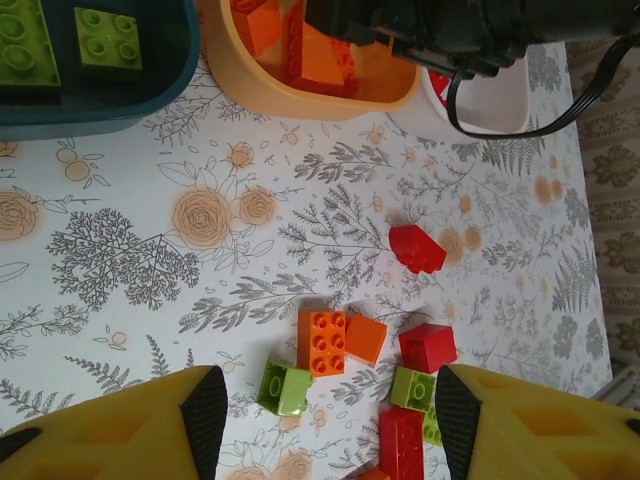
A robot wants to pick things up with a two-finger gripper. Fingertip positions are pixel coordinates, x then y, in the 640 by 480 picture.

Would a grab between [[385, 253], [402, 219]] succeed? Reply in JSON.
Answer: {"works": true}

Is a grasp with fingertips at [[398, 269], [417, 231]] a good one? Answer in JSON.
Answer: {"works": true}

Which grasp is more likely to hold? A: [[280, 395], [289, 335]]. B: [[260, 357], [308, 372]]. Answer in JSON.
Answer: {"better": "B", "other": "finger_hits_object"}

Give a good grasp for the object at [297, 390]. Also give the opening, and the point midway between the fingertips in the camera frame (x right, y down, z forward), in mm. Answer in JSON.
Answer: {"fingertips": [[271, 423], [287, 347]], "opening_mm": 53, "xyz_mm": [-32, 104, 280]}

